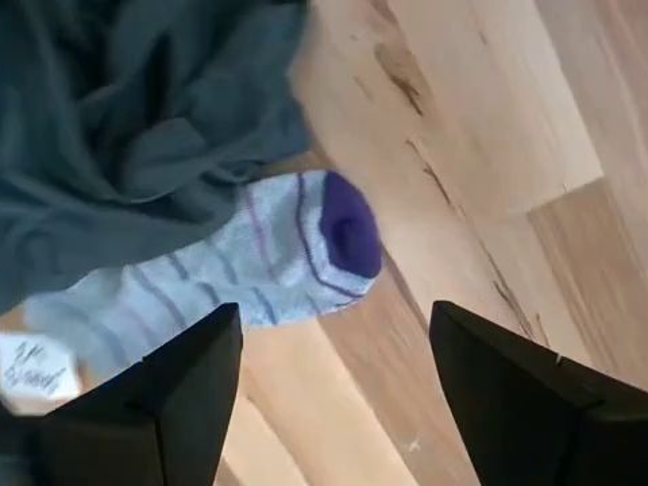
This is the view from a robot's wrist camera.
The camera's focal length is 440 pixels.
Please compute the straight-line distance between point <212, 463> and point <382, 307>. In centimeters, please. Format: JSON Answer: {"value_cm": 12.3}
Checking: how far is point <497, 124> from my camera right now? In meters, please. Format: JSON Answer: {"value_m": 0.168}
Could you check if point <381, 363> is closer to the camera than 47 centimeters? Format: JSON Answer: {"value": true}
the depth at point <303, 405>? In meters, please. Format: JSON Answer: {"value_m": 0.215}
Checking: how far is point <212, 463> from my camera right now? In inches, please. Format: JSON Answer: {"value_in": 3.2}
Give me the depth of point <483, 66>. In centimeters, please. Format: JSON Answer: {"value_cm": 16.3}
